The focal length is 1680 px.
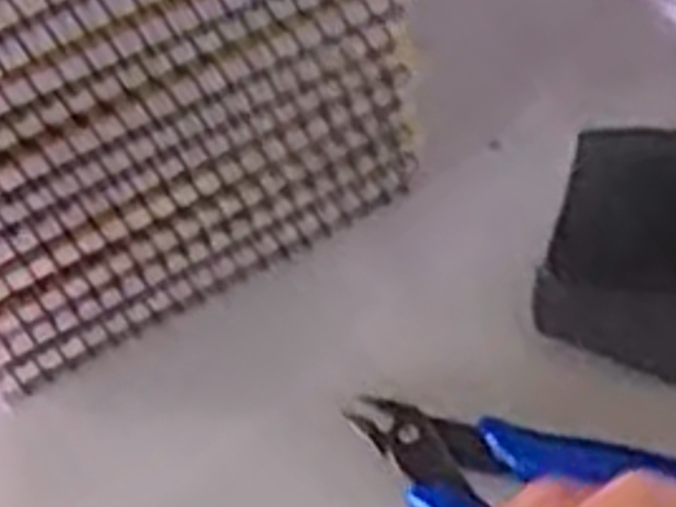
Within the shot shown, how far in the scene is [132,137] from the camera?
1.271 ft

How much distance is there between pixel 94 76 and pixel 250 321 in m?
0.10

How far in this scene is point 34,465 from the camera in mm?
418

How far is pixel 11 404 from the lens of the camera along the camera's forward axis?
0.43 m

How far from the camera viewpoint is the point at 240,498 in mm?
405

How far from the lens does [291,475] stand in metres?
0.41

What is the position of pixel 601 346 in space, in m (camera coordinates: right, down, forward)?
(0.066, 0.023, 0.416)

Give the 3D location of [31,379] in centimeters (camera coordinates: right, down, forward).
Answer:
(-7.8, 3.2, 42.6)

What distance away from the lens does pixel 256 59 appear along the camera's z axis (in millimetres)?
390

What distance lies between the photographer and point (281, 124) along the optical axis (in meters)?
0.41

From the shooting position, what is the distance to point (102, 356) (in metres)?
0.43

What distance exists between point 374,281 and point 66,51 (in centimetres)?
11.5

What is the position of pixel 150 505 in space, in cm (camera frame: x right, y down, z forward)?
(-4.5, 6.1, 40.4)

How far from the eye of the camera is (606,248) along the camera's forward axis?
42.1 centimetres

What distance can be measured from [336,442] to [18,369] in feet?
0.27

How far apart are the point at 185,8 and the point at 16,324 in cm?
9.4
